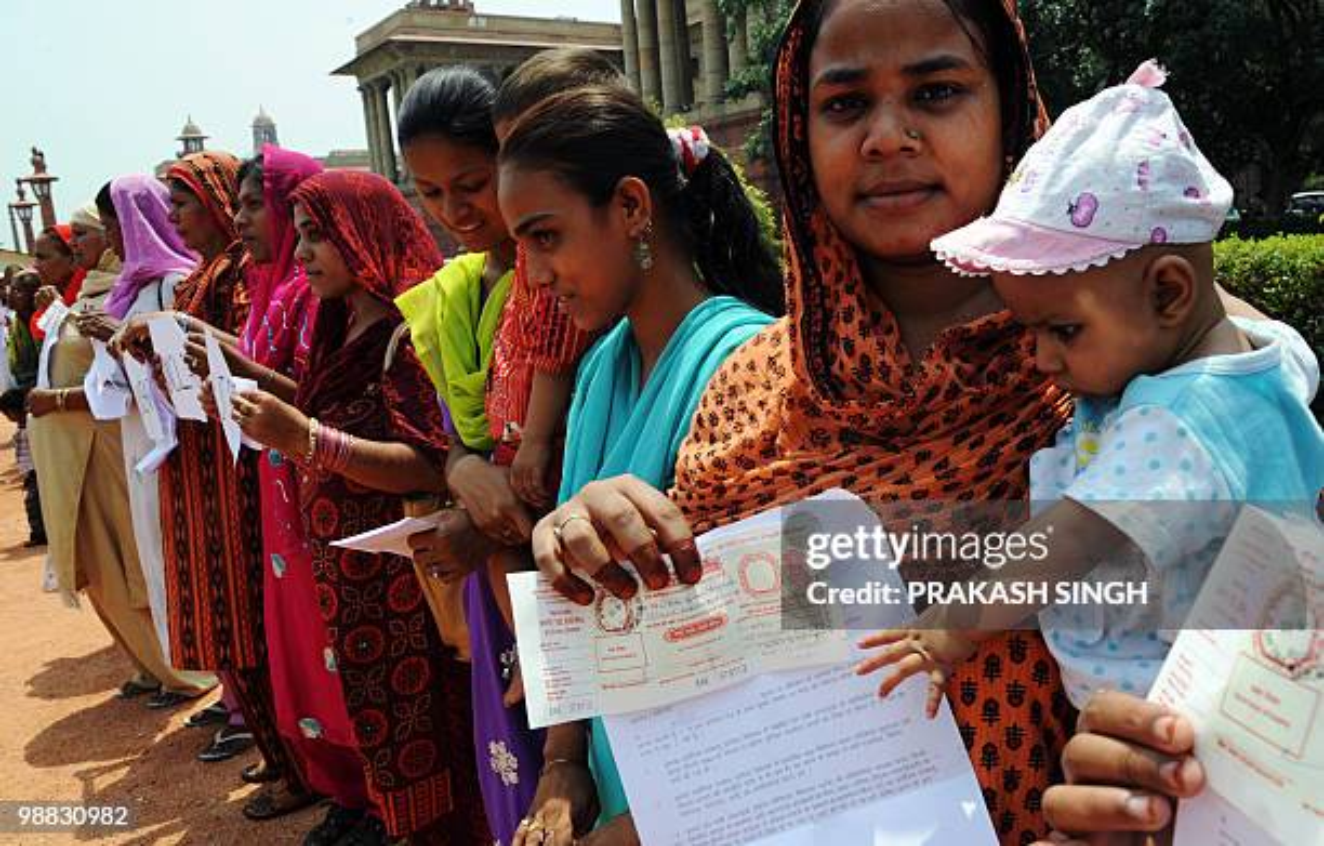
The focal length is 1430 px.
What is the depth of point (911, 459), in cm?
95.0
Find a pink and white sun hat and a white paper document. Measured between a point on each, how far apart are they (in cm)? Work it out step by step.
Pink and white sun hat: at (1097, 189), depth ≈ 90.1 cm
White paper document: at (669, 630), depth ≈ 92.8 cm
Difference across the image ≈ 38.9 cm
Depth difference = 92.8 − 90.1 = 2.7 cm
Distance = √(difference across the image² + depth difference²) = √(38.9² + 2.7²) = 39.0 cm
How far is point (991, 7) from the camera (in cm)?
96.1
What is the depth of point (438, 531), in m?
1.372
